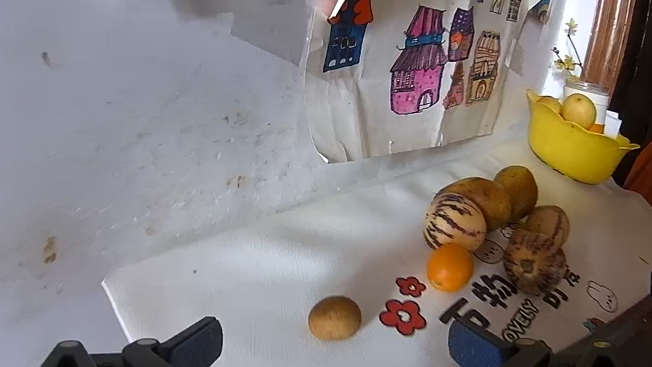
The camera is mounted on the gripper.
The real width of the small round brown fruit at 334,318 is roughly 1.2 in.
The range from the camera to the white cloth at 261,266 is 9.5 in.
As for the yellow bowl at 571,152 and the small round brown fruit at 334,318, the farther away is the yellow bowl.
